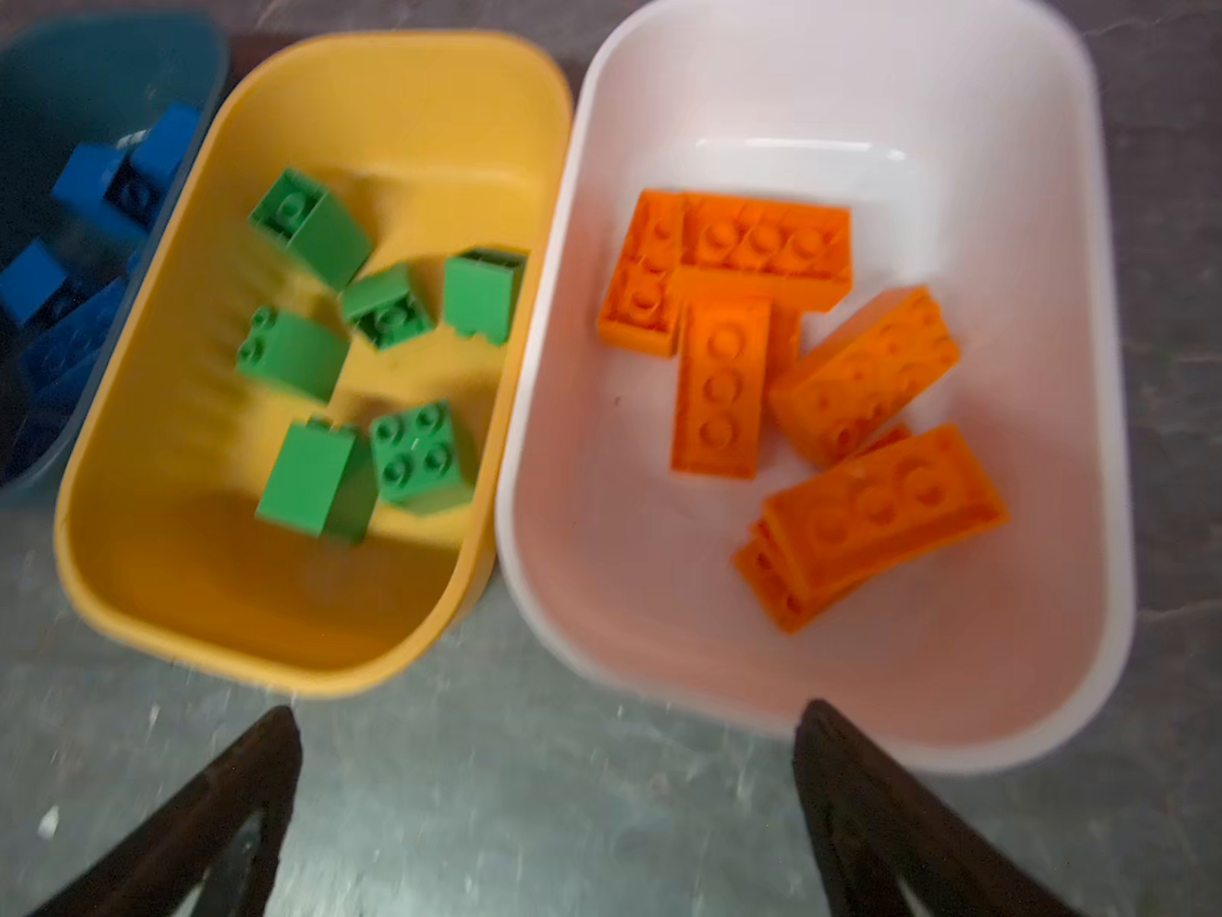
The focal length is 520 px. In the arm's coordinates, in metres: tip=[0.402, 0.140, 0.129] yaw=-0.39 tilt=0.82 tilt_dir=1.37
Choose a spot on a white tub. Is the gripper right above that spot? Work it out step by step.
White tub: at (918, 112)
Spot straight below the gripper: (593, 685)
Gap right in the picture ≈ 0.146 m
Gap up in the picture ≈ 0.207 m
Picture right, in the arm's axes = (cos(yaw), sin(yaw)) = (cos(-0.39), sin(-0.39)) = (0.925, -0.380)
Picture up, in the arm's axes = (-sin(yaw), cos(yaw)) = (0.380, 0.925)
Move = gap right × picture right + gap up × picture up = 0.146 × (0.925, -0.380) + 0.207 × (0.380, 0.925) = (0.214, 0.136) m
Target = tip + move = (0.402, 0.140) + (0.214, 0.136) = (0.616, 0.276) m
Distance to move = √(0.214² + 0.136²) = 0.254 m
Lined up (within 0.02 m)? 0.254 ≥ 0.02, so no
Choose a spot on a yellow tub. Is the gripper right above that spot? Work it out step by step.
Yellow tub: at (424, 122)
Spot straight below the gripper: (593, 685)
Gap right in the picture ≈ -0.070 m
Gap up in the picture ≈ 0.241 m
Picture right, in the arm's axes = (cos(yaw), sin(yaw)) = (cos(-0.39), sin(-0.39)) = (0.925, -0.380)
Picture up, in the arm's axes = (-sin(yaw), cos(yaw)) = (0.380, 0.925)
Move = gap right × picture right + gap up × picture up = -0.070 × (0.925, -0.380) + 0.241 × (0.380, 0.925) = (0.027, 0.250) m
Target = tip + move = (0.402, 0.140) + (0.027, 0.250) = (0.429, 0.390) m
Distance to move = √(0.027² + 0.250²) = 0.251 m
Lined up (within 0.02 m)? 0.251 ≥ 0.02, so no
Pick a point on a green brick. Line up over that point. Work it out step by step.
Green brick: at (302, 215)
Spot straight below the gripper: (593, 685)
Gap right in the picture ≈ -0.122 m
Gap up in the picture ≈ 0.188 m
Picture right, in the arm's axes = (cos(yaw), sin(yaw)) = (cos(-0.39), sin(-0.39)) = (0.925, -0.380)
Picture up, in the arm's axes = (-sin(yaw), cos(yaw)) = (0.380, 0.925)
Move = gap right × picture right + gap up × picture up = -0.122 × (0.925, -0.380) + 0.188 × (0.380, 0.925) = (-0.041, 0.220) m
Target = tip + move = (0.402, 0.140) + (-0.041, 0.220) = (0.361, 0.360) m
Distance to move = √((-0.041)² + 0.220²) = 0.224 m
Lined up already (within 0.02 m)? 0.224 ≥ 0.02, so no
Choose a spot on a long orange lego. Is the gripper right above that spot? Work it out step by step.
Long orange lego: at (882, 358)
Spot straight below the gripper: (593, 685)
Gap right in the picture ≈ 0.112 m
Gap up in the picture ≈ 0.106 m
Picture right, in the arm's axes = (cos(yaw), sin(yaw)) = (cos(-0.39), sin(-0.39)) = (0.925, -0.380)
Picture up, in the arm's axes = (-sin(yaw), cos(yaw)) = (0.380, 0.925)
Move = gap right × picture right + gap up × picture up = 0.112 × (0.925, -0.380) + 0.106 × (0.380, 0.925) = (0.144, 0.055) m
Target = tip + move = (0.402, 0.140) + (0.144, 0.055) = (0.546, 0.195) m
Distance to move = √(0.144² + 0.055²) = 0.154 m
Lined up (within 0.02 m)? 0.154 ≥ 0.02, so no
